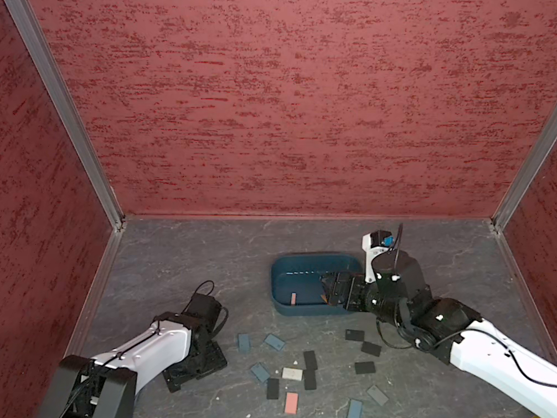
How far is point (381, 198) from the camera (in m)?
1.19
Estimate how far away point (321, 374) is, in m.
0.92
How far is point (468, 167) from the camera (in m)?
1.11
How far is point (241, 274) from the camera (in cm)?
110.3
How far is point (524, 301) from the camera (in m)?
1.08
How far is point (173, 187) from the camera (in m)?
1.17
